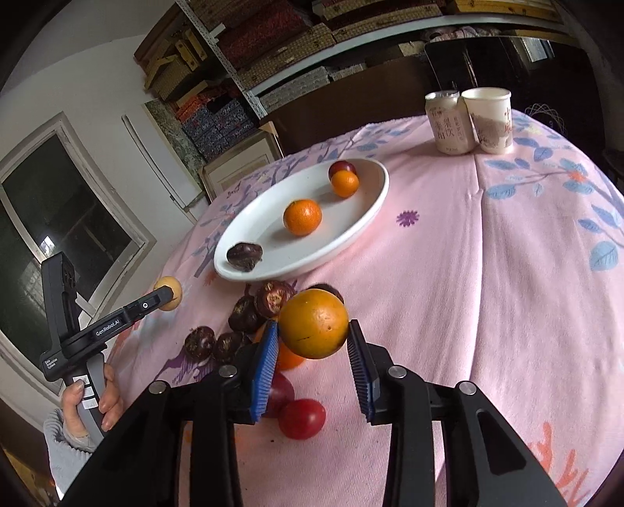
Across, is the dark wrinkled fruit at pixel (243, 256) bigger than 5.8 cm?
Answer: no
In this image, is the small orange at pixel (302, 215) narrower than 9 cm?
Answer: yes
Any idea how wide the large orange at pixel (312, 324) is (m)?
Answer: 0.034 m
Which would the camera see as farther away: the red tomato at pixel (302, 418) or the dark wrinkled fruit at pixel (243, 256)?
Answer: the dark wrinkled fruit
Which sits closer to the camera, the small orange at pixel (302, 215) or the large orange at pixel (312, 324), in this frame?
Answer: the large orange
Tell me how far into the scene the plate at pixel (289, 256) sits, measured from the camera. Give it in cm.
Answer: 28.1 cm
